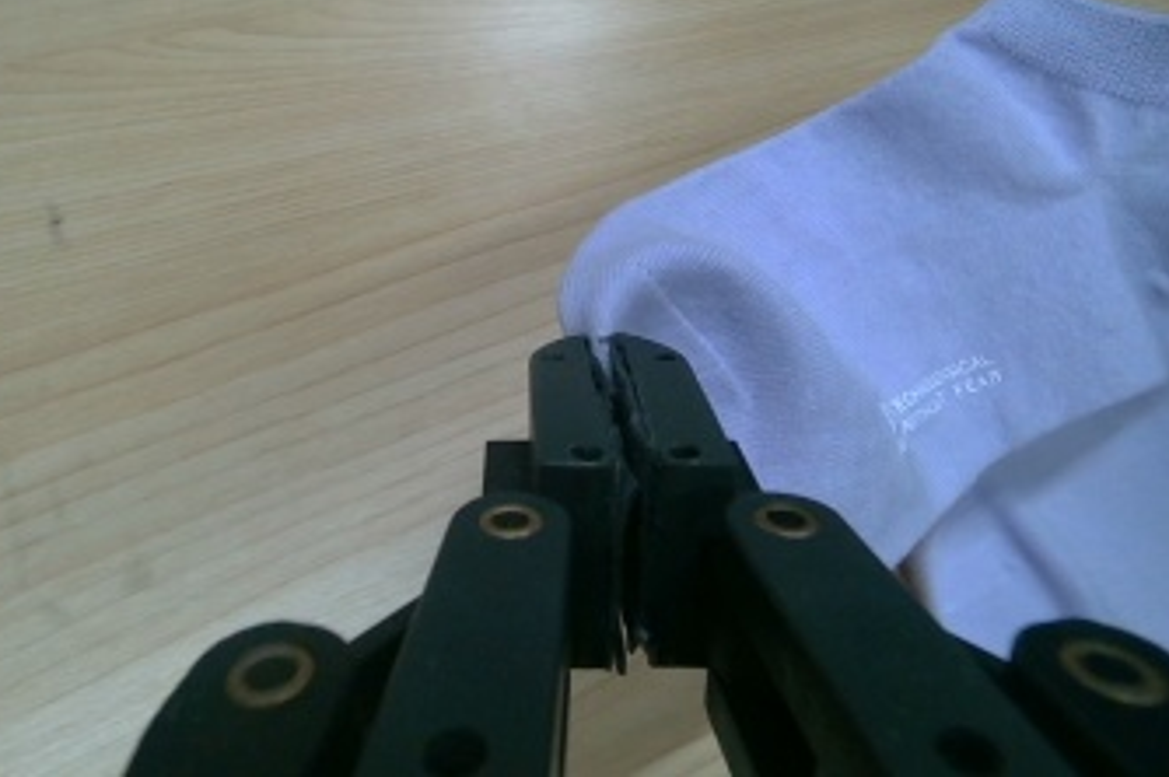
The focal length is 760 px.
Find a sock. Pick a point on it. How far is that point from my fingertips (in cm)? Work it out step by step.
Where the fingertips would meet: at (586, 407), depth ≈ 11.4 cm
Sock: at (932, 278), depth ≈ 16.2 cm
Forward = object depth - fingertip depth = 16.2 - 11.4 = 4.8 cm
Right of the fingertips ≈ 7.8 cm
Down from the fingertips ≈ -2.4 cm
Straight-line distance = sqrt(forward^2 + right^2 + down^2) = sqrt(4.8^2 + 7.8^2 + (-2.4)^2) = 9.5 cm
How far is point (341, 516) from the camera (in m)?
0.173
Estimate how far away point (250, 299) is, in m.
0.197
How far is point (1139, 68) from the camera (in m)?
0.146
